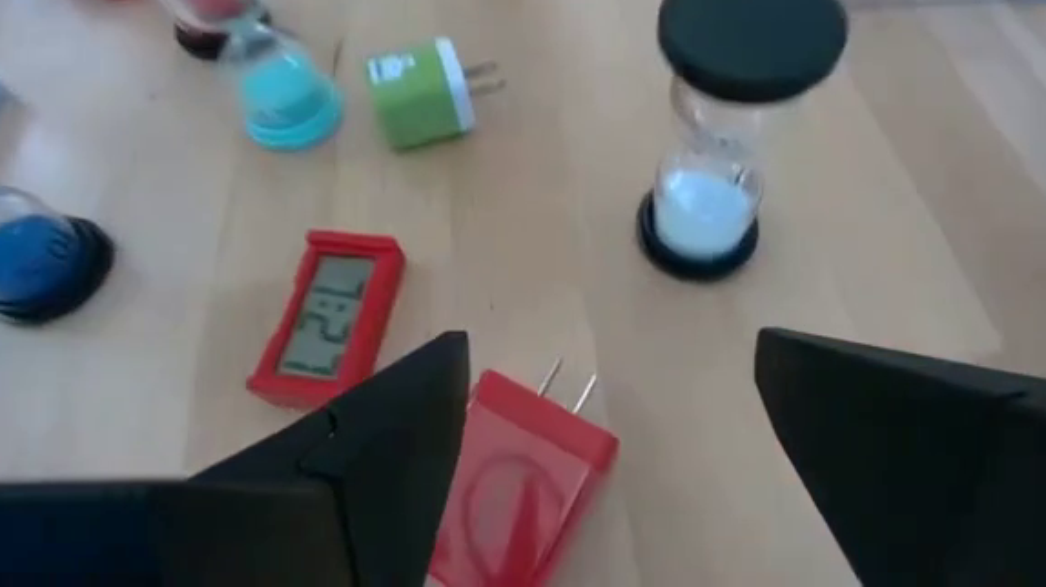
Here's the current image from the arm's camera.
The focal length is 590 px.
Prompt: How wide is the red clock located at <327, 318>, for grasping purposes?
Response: about 3.7 centimeters

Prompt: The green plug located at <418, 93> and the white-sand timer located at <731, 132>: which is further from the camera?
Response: the green plug

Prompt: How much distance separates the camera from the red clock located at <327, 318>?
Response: about 20.7 centimeters

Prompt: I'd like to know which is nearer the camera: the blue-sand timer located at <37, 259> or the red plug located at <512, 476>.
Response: the red plug

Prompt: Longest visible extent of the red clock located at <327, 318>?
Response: about 6.5 centimeters

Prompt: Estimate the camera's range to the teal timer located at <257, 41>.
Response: about 23.8 centimeters

